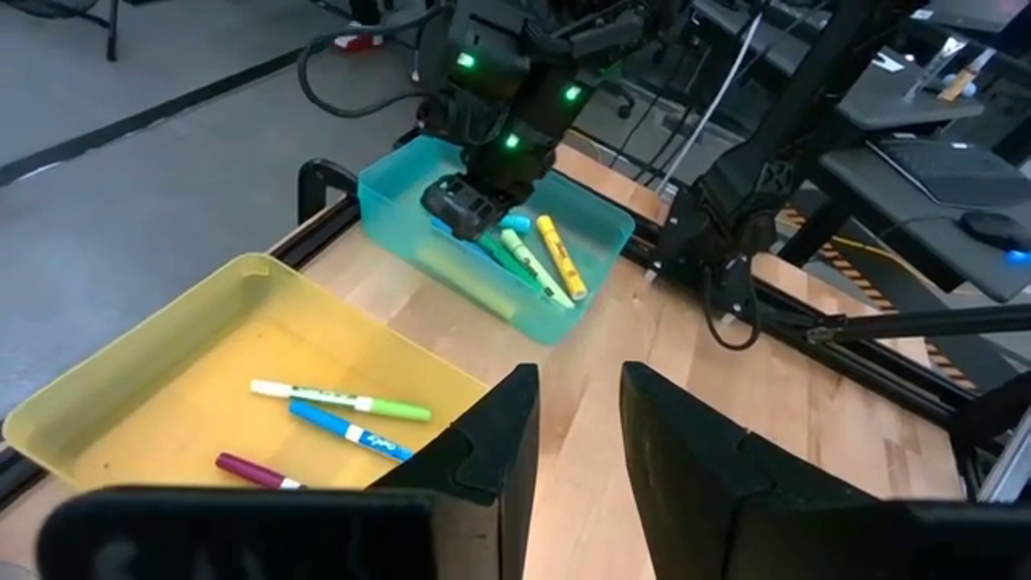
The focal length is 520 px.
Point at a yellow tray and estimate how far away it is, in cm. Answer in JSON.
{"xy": [134, 421], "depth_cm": 35.4}
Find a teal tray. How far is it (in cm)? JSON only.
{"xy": [596, 224], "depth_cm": 62.4}
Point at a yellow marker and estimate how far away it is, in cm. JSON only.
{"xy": [556, 248], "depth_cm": 59.4}
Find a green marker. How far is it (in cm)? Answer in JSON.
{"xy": [371, 405], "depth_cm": 41.0}
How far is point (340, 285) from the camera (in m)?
0.491
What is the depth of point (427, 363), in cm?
40.0
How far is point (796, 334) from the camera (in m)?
0.624
